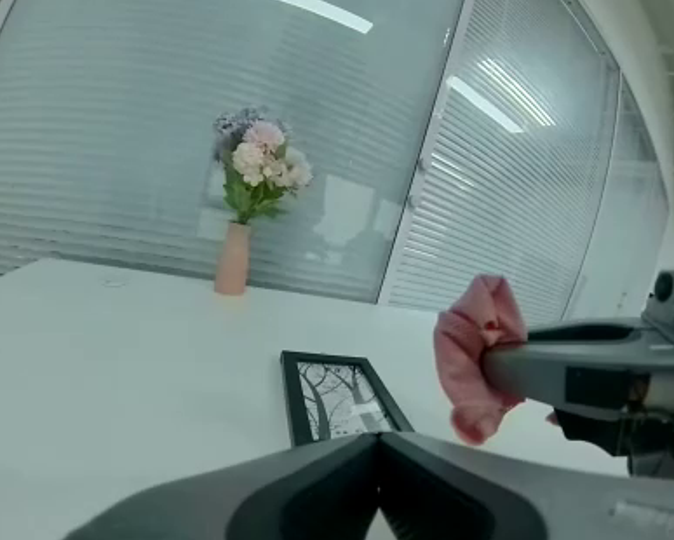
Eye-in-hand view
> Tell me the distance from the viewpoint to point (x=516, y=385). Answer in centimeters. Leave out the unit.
11.0
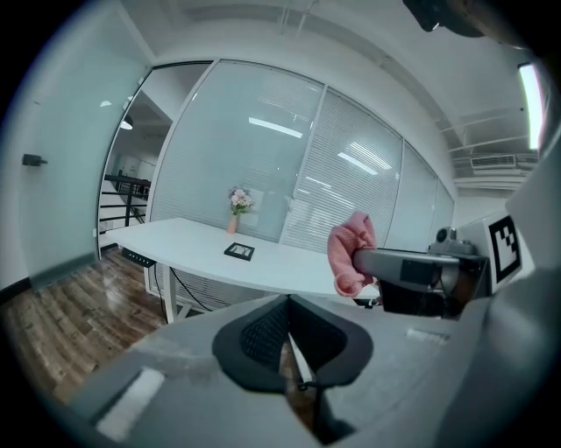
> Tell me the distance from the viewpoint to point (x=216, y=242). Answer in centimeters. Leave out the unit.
59.5
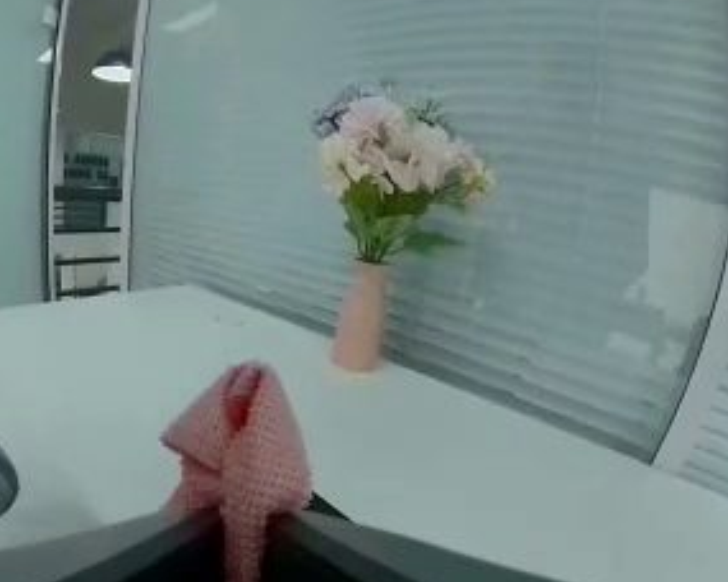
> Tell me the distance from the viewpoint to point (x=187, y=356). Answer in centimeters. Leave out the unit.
39.5
